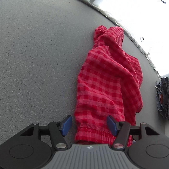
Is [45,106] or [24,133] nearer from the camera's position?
[24,133]

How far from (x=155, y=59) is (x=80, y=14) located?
0.63m

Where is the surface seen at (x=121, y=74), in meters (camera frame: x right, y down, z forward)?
(0.071, -0.021, 0.177)

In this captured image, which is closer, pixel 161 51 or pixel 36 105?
pixel 36 105

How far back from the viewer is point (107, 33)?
21.2 cm

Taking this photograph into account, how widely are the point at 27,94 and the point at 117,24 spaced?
0.51 meters

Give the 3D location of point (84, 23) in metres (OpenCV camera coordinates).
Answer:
(-0.004, -0.204, 0.277)

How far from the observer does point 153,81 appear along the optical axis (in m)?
0.55

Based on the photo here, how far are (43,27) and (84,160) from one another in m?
0.25

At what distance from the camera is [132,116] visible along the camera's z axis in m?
0.18

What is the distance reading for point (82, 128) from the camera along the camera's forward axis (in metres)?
0.14

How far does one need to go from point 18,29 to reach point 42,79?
0.14 meters

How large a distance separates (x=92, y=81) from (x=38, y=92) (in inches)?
3.83

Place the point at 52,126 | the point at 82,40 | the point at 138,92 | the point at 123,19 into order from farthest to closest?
the point at 123,19
the point at 82,40
the point at 138,92
the point at 52,126

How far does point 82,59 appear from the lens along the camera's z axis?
0.741 ft

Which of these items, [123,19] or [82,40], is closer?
[82,40]

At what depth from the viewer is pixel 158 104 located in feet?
1.58

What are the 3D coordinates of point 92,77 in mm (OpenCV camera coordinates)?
(14, -13, 177)

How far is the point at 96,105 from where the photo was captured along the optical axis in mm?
149

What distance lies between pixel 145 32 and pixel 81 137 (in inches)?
24.01

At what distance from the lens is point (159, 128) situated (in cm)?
45.5

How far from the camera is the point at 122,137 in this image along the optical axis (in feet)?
0.21

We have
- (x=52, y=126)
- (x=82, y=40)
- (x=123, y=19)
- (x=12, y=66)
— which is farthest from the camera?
(x=123, y=19)
